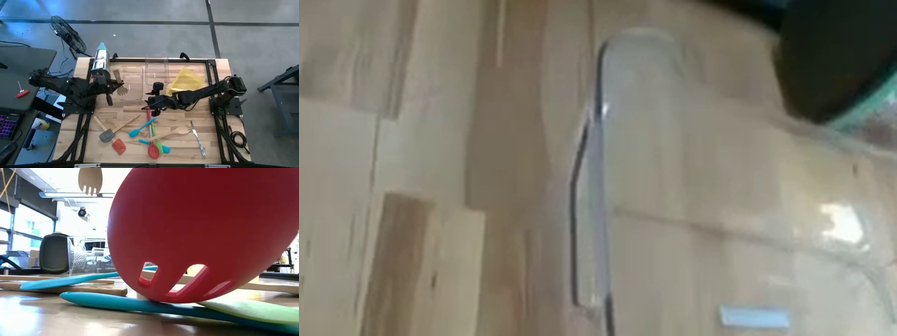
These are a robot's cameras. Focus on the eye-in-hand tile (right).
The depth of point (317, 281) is 29.7 centimeters.
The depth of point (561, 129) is 39.7 centimeters.
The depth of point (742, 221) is 41.1 centimeters.
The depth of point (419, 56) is 38.6 centimeters.
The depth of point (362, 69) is 36.6 centimeters.
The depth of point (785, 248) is 41.2 centimeters.
